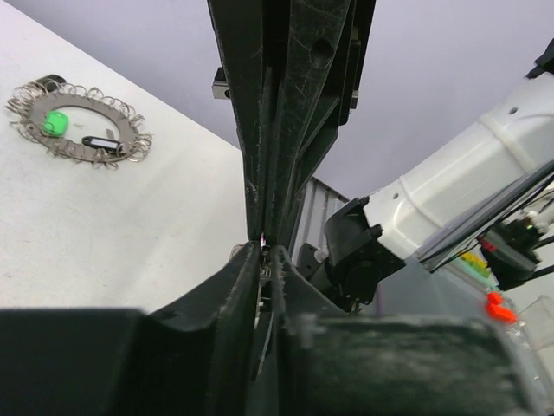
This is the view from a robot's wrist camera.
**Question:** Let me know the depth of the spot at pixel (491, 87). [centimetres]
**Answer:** 53.1 centimeters

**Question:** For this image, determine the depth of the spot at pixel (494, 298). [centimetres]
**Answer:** 72.5 centimeters

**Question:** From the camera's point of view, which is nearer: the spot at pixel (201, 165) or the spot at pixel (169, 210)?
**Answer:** The spot at pixel (169, 210)

